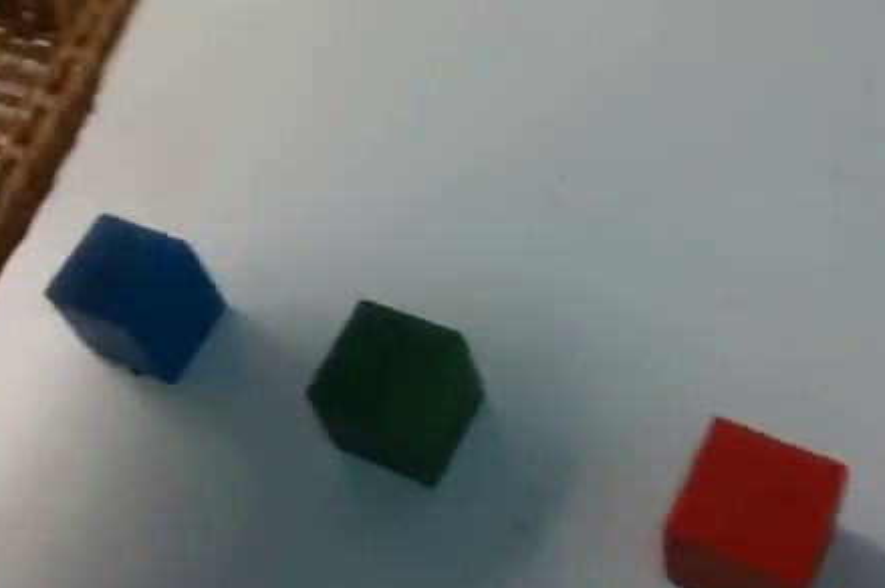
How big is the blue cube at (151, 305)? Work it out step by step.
Real span ≈ 7.1 cm
Endpoints: (73, 253), (202, 339)
Span in the image = √((202 - 73)² + (339 - 253)²) = 155 px
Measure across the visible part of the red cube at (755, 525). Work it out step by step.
Real span ≈ 5.2 cm
Endpoints: (679, 495), (825, 553)
Span in the image = √((825 - 679)² + (553 - 495)²) = 157 px
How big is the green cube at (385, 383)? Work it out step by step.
Real span ≈ 6.7 cm
Endpoints: (328, 354), (468, 426)
Span in the image = √((468 - 328)² + (426 - 354)²) = 157 px
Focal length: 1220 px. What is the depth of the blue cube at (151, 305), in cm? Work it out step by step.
Distance = focal length × real span / span in the image = 1220 × 7.1 / 155 = 55.9 cm
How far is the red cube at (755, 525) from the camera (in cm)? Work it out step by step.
Distance = focal length × real span / span in the image = 1220 × 5.2 / 157 = 40.4 cm
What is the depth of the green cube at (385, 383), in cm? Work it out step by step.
Distance = focal length × real span / span in the image = 1220 × 6.7 / 157 = 52.1 cm
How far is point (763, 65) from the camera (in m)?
0.590
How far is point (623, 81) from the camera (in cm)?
60.3
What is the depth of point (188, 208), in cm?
62.3
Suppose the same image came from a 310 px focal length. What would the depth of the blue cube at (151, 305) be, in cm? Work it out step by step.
Distance = focal length × real span / span in the image = 310 × 7.1 / 155 = 14.2 cm
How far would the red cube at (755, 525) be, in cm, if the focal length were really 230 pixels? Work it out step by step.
Distance = focal length × real span / span in the image = 230 × 5.2 / 157 = 7.6 cm
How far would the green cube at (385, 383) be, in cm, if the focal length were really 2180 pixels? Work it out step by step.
Distance = focal length × real span / span in the image = 2180 × 6.7 / 157 = 93.0 cm
